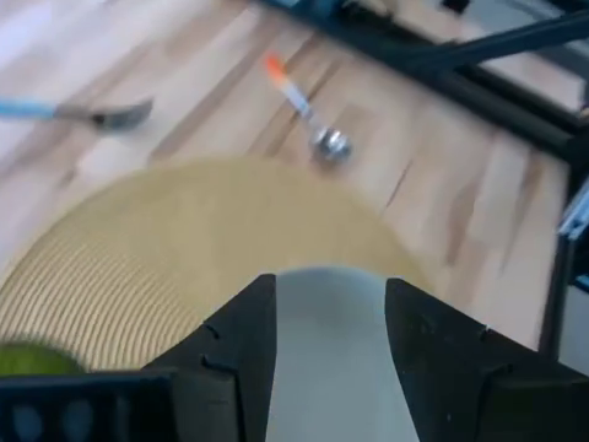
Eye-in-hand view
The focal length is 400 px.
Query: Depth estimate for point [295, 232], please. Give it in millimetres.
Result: 343
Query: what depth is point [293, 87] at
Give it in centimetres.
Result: 45.1
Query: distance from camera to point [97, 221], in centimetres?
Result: 31.6
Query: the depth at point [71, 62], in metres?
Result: 0.382
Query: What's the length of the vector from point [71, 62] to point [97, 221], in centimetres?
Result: 17.6
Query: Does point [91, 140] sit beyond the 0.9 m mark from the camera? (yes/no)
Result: no
